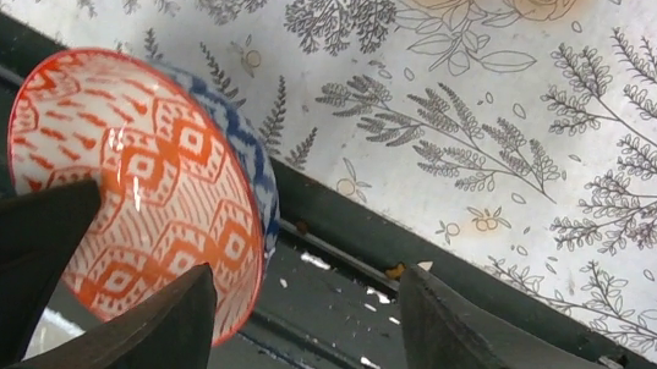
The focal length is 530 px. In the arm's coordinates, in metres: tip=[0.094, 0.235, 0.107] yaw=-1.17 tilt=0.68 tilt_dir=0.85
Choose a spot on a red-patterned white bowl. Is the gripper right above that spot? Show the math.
Red-patterned white bowl: pixel (110, 126)
Where the gripper would land: (382, 194)
Error right in the picture ≈ -0.095 m
Error up in the picture ≈ 0.035 m
Picture right, in the arm's axes = (cos(yaw), sin(yaw)) = (cos(-1.17), sin(-1.17)) = (0.390, -0.921)
Picture up, in the arm's axes = (-sin(yaw), cos(yaw)) = (0.921, 0.390)
Move = error right × picture right + error up × picture up = -0.095 × (0.390, -0.921) + 0.035 × (0.921, 0.390) = (-0.005, 0.101) m
Goal = tip + move = (0.094, 0.235) + (-0.005, 0.101) = (0.089, 0.336) m
Distance to move = √((-0.005)² + 0.101²) = 0.101 m
Lined up (within 0.02 m)? 0.101 ≥ 0.02, so no
